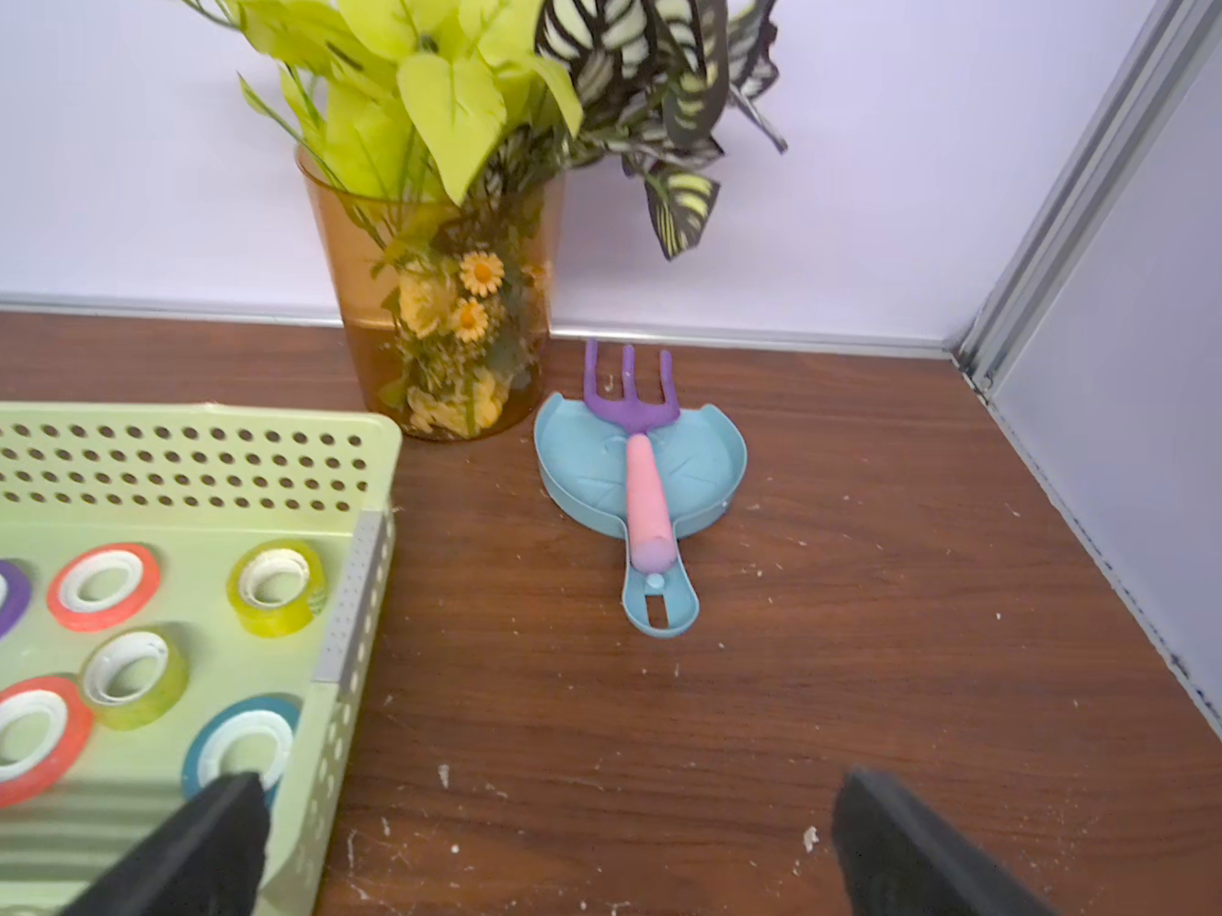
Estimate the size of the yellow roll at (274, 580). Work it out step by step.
Real size ≈ 5.2 cm
Edge pixels: (258, 546), (299, 629)
Size in the image = √((299 - 258)² + (629 - 546)²) = 93 px
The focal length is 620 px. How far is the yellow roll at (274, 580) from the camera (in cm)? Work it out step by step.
Distance from the camera = focal length · real size / size in the image = 620 · 5.2 / 93 = 34.7 cm
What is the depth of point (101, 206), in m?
0.509
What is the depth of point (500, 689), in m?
0.329
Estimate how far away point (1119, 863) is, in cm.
28.1
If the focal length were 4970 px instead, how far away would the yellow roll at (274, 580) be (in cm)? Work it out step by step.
Distance from the camera = focal length · real size / size in the image = 4970 · 5.2 / 93 = 277.9 cm
